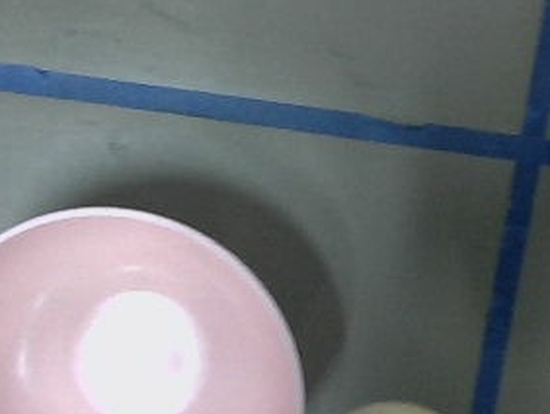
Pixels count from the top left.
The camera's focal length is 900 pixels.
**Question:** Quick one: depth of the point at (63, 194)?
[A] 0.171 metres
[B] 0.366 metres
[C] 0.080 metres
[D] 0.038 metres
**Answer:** B

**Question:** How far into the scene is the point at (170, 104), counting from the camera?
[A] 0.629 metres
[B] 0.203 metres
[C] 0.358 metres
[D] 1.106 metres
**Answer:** C

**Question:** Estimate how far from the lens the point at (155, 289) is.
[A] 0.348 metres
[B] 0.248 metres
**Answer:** A

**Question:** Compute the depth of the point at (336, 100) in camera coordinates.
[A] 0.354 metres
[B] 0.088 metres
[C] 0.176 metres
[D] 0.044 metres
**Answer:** A

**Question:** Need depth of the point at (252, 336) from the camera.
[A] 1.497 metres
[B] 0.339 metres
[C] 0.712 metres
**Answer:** B

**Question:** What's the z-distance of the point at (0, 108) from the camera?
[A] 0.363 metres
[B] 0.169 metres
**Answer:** A

